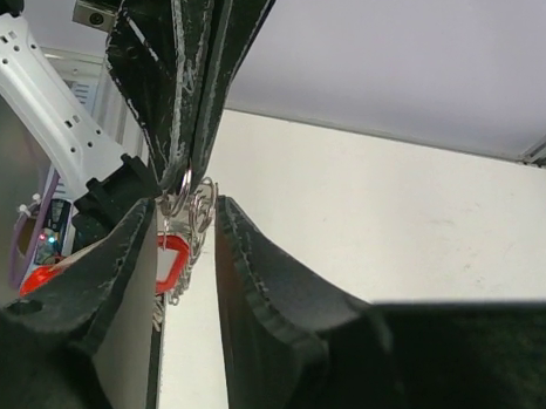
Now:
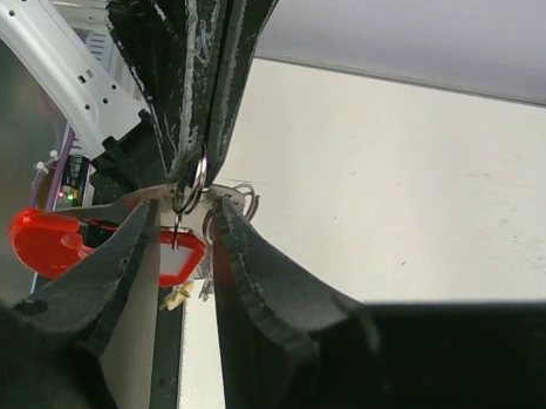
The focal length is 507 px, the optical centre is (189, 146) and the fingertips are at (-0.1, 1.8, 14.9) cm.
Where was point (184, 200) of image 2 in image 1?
[171, 205]
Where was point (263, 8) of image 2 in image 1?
[236, 52]
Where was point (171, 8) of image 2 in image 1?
[162, 52]
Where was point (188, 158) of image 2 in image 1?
[176, 168]
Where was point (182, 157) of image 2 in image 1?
[171, 167]
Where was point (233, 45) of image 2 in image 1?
[213, 79]
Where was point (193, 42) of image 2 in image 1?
[182, 76]
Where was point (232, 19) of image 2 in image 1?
[212, 60]
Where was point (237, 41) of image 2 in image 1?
[216, 77]
